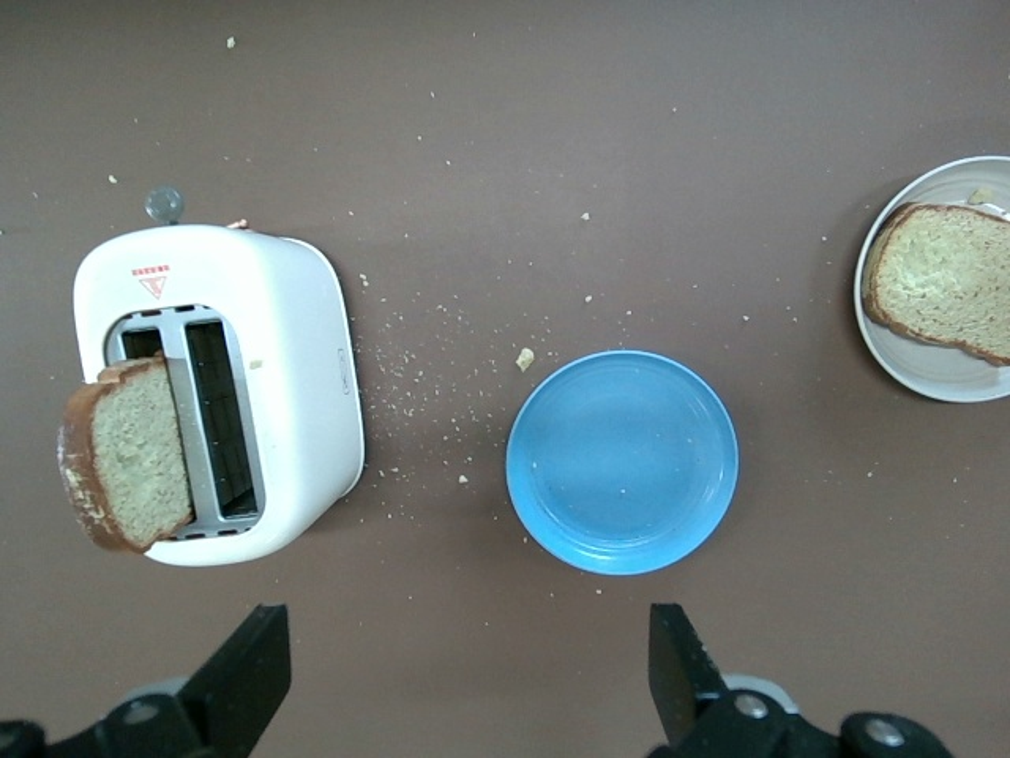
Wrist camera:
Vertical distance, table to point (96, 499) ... 0.232 metres.
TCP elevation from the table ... 0.383 metres.
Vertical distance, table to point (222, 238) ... 0.156 metres.
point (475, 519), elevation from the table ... 0.000 metres.
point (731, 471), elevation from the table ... 0.025 metres.
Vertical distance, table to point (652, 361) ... 0.020 metres.
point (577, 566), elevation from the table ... 0.025 metres.
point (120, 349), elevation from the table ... 0.158 metres.
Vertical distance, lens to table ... 0.537 metres.
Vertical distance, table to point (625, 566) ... 0.021 metres.
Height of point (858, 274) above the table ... 0.018 metres.
